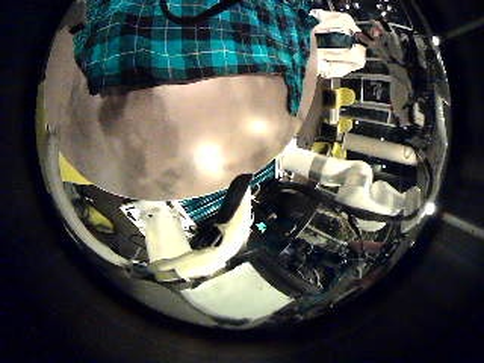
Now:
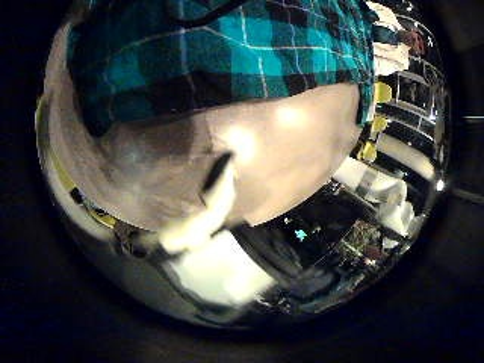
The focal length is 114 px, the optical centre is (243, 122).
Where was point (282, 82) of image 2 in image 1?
[183, 72]
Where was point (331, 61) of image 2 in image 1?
[232, 58]
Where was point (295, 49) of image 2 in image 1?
[197, 54]
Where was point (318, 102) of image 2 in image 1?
[223, 86]
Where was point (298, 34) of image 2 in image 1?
[201, 45]
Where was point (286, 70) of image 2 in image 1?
[189, 66]
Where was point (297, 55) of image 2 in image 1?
[198, 57]
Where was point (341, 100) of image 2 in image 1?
[254, 88]
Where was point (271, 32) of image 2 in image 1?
[181, 47]
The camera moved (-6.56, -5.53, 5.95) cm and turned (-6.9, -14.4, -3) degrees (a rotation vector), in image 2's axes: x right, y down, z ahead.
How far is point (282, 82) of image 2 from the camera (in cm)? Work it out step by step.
Match in image 1: (183, 72)
Lens distortion: too large to triangulate
Depth ≈ 7.4 cm
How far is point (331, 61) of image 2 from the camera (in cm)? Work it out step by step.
Match in image 1: (232, 58)
Lens distortion: too large to triangulate
Depth ≈ 9.4 cm
